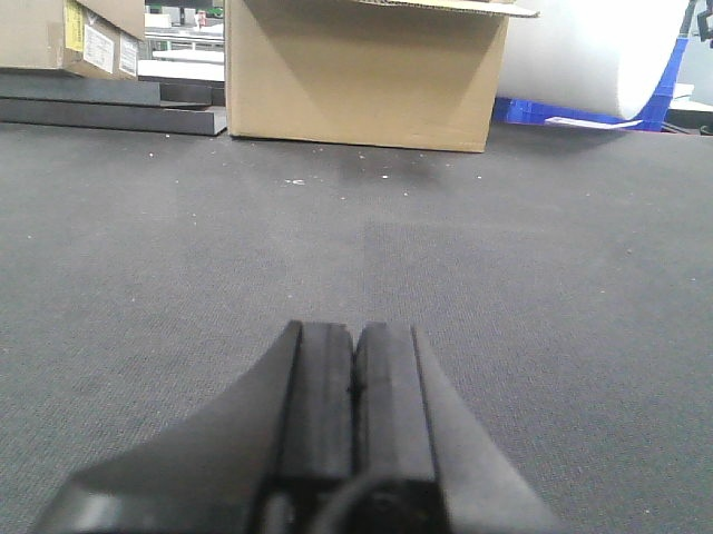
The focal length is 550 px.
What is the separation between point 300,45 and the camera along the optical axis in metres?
0.859

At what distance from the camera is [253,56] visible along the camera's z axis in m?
0.857

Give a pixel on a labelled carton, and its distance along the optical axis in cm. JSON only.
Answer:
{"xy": [67, 33], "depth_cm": 85.1}

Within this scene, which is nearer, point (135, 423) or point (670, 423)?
point (135, 423)

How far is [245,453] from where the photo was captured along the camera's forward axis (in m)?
0.067

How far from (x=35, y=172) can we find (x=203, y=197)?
22.0 cm

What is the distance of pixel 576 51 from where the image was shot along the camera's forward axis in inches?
39.49

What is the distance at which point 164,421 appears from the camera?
0.962 feet

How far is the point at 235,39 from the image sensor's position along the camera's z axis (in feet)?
2.776

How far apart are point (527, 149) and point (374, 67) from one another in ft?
1.056

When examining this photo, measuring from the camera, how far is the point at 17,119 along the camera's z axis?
90.5cm

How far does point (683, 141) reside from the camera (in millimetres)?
1151

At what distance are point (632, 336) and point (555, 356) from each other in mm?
78

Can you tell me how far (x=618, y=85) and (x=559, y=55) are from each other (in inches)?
4.64

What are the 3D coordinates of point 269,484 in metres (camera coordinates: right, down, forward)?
(-0.009, 0.028, 0.065)

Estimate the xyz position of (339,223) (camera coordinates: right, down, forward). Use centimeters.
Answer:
(-0.5, -2.1, 58.9)

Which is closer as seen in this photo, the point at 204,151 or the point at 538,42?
the point at 204,151

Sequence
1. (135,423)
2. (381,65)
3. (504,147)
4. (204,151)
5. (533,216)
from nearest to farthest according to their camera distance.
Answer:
(135,423)
(533,216)
(204,151)
(381,65)
(504,147)
